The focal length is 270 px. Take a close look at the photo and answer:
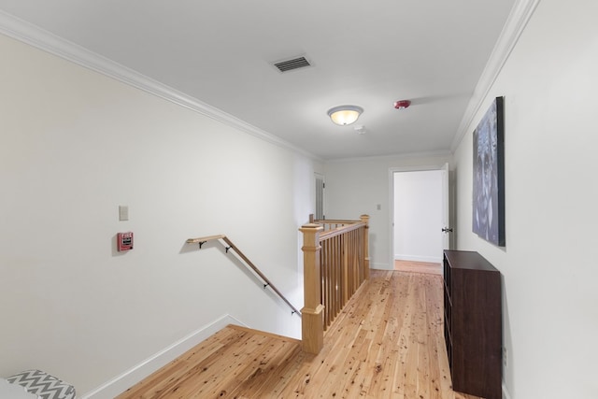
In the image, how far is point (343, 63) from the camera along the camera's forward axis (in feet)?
6.26

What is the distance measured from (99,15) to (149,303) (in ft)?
6.36

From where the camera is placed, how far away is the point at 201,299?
2645 millimetres

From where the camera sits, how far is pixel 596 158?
845 mm

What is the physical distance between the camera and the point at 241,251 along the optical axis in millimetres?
3232

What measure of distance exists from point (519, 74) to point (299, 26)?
1233mm

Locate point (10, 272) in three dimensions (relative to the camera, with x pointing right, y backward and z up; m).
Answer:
(-1.55, -1.46, -0.39)

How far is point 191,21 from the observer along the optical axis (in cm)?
148

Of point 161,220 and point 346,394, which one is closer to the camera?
point 346,394

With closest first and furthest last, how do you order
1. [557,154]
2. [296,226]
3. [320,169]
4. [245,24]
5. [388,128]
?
[557,154] → [245,24] → [388,128] → [296,226] → [320,169]

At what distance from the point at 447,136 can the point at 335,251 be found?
2.44 meters

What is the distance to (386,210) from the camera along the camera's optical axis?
17.9 feet

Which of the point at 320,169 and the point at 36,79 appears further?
the point at 320,169

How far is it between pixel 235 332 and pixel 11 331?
5.70ft

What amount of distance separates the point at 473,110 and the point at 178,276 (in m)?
3.18

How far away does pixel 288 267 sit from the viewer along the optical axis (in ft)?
14.6

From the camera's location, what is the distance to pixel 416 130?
363cm

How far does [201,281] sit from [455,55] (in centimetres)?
281

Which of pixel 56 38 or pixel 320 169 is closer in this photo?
pixel 56 38

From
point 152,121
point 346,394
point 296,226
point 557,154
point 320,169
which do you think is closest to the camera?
point 557,154

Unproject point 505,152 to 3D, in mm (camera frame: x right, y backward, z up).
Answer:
(1273, -1665, 287)

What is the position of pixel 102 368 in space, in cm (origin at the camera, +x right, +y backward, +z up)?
(-132, -182, -114)

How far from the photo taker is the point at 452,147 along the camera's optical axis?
453 centimetres
